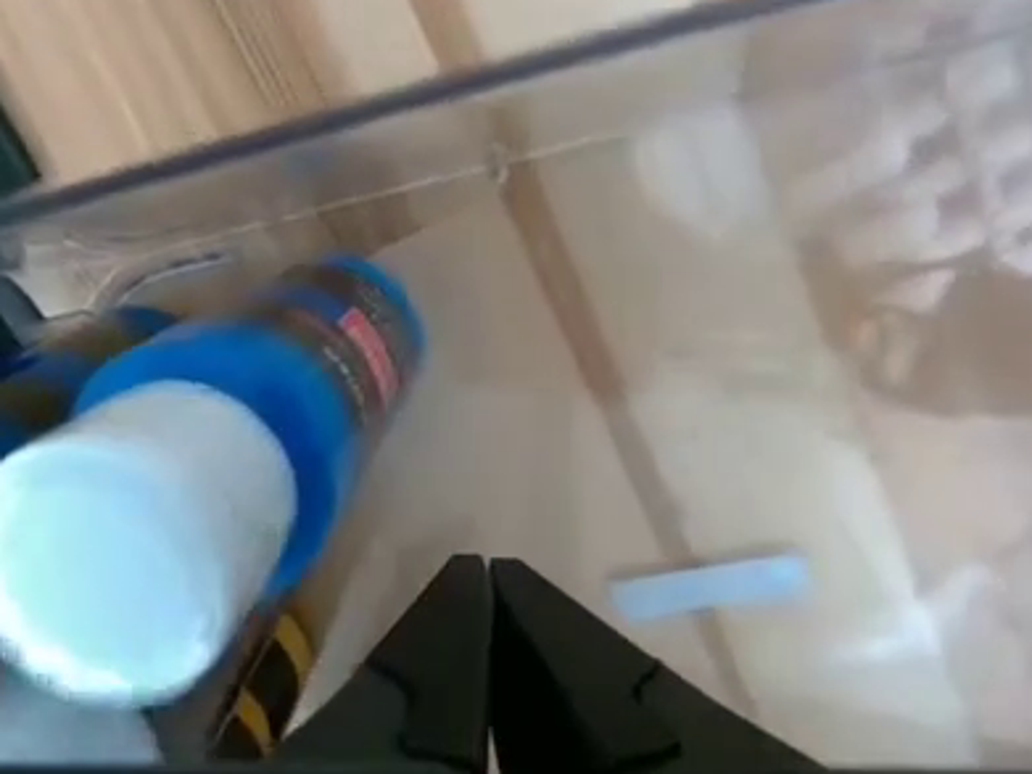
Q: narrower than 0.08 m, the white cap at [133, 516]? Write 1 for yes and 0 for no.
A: 1
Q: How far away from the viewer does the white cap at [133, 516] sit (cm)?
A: 7.6 cm, roughly.
